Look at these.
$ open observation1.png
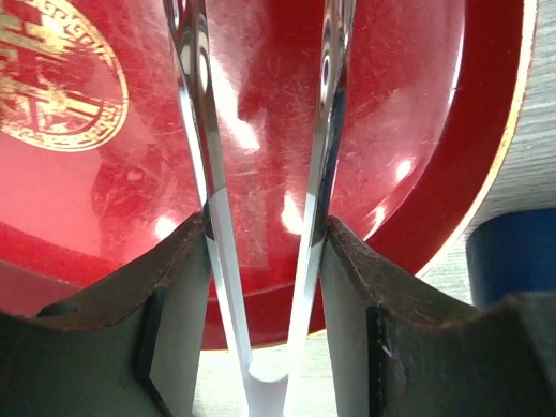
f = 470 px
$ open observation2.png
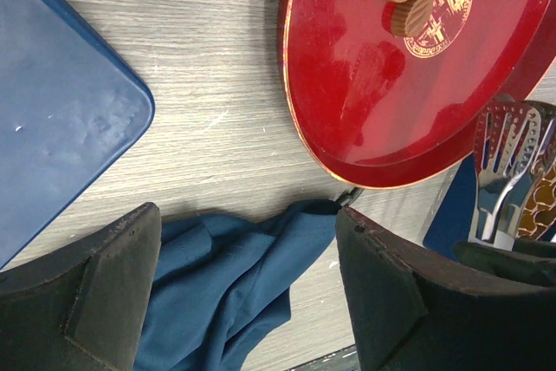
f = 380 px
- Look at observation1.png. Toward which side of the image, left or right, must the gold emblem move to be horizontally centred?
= right
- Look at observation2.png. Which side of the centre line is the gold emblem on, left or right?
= right
